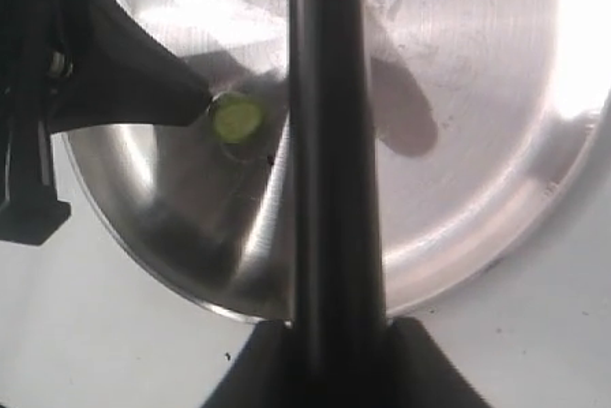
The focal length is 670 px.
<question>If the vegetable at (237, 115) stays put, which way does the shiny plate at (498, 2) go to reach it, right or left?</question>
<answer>left</answer>
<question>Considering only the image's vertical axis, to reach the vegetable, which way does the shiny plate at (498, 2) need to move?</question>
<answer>down</answer>
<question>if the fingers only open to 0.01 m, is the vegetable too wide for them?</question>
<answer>yes</answer>
